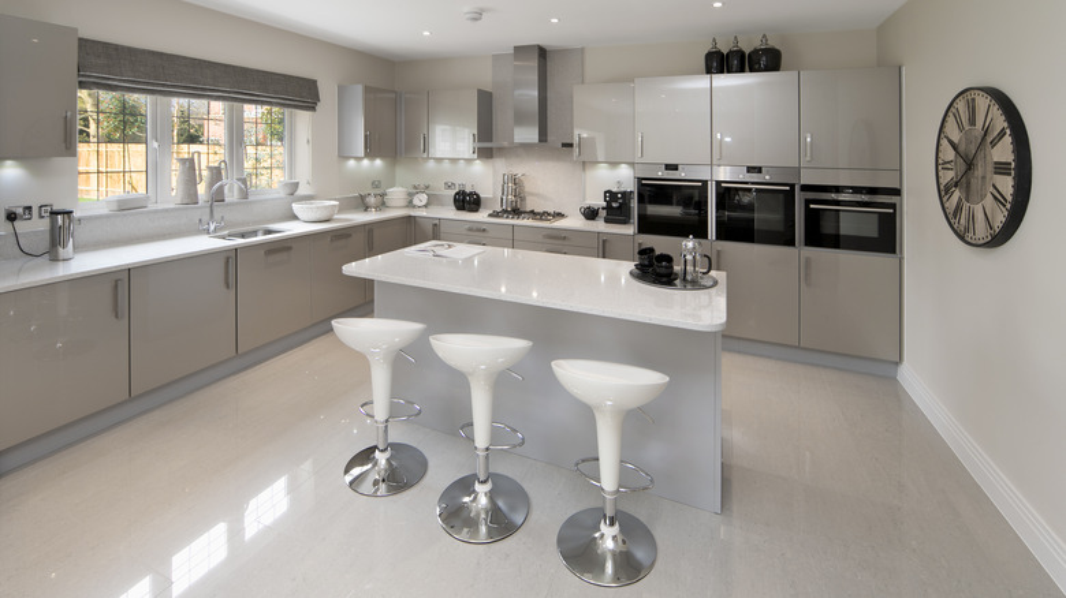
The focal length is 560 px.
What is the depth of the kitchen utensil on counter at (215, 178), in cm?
435.5
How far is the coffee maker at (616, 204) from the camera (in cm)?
511.3
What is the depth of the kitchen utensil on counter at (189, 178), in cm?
410.5
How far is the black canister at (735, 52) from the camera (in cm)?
434.0
